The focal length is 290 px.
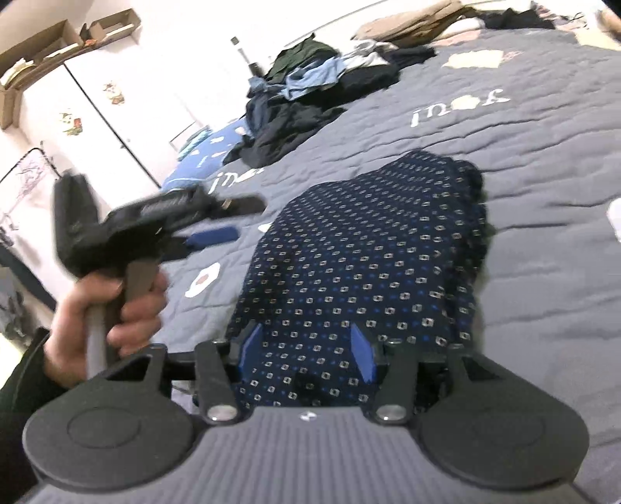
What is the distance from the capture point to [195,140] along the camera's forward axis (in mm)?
1190

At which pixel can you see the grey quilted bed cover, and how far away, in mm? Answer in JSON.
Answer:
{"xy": [543, 194], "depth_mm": 218}

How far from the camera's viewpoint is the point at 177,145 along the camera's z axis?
2.100m

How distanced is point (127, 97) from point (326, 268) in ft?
7.965

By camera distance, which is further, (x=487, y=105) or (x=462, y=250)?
(x=487, y=105)

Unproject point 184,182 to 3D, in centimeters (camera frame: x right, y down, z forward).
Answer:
(-47.5, -30.7, 102.6)

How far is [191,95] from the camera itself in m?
2.079

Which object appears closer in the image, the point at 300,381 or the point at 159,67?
the point at 300,381

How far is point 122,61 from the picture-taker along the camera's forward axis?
160.2cm

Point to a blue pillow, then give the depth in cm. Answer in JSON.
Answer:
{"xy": [206, 155], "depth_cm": 104.9}

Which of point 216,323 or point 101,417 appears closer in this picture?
point 101,417

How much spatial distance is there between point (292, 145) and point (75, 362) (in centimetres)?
63.1

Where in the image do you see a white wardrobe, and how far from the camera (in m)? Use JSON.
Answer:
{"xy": [97, 97], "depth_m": 1.470}

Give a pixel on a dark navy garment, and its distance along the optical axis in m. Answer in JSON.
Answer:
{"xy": [369, 240], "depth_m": 0.220}

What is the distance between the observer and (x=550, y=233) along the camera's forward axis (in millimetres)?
191

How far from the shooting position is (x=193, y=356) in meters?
0.094

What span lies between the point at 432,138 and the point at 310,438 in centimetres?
45.5

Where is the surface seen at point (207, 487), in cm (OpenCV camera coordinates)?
(-1.6, 3.7, 3.4)

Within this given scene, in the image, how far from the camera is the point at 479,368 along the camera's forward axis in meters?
0.071

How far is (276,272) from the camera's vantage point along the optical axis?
26.1cm

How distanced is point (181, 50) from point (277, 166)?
2107 millimetres
